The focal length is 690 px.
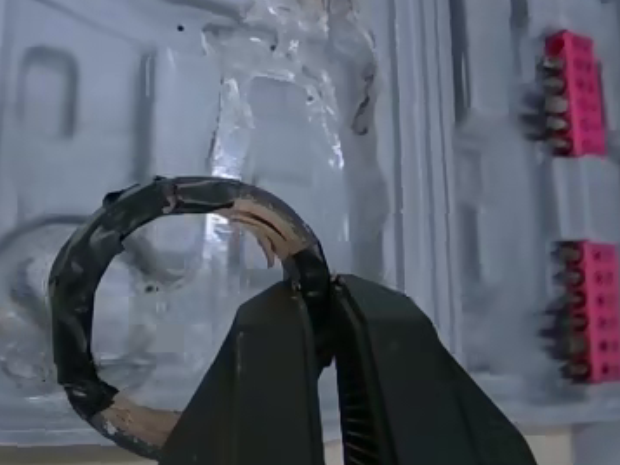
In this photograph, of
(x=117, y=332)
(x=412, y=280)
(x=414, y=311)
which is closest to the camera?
(x=414, y=311)

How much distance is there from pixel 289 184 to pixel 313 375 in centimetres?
10.7

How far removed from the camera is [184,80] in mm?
168

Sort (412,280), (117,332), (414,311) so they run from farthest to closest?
1. (412,280)
2. (117,332)
3. (414,311)

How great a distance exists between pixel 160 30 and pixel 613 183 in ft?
0.50

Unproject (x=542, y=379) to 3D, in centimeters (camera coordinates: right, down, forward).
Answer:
(6.7, 4.2, 20.0)

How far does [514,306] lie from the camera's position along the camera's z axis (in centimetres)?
20.3

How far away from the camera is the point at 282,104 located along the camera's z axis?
17.9cm

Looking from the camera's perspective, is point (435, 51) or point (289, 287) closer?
point (289, 287)

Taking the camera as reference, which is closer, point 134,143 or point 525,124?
point 134,143

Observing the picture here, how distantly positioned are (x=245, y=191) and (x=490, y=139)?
0.439 feet

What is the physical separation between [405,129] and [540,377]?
8.1 centimetres

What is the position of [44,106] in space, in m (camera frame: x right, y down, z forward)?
(-0.060, -0.028, 0.150)

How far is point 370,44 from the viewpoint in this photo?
0.638 feet

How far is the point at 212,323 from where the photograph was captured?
6.37 inches

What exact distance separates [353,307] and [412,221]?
110mm

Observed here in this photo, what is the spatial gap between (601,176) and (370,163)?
8.5cm

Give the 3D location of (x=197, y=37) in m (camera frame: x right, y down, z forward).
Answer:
(-0.029, -0.049, 0.171)

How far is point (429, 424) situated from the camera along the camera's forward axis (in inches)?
2.61

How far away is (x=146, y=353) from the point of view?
152 millimetres

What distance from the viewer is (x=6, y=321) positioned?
0.472 feet

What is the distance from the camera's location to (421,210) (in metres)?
0.19

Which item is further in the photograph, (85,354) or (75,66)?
(75,66)
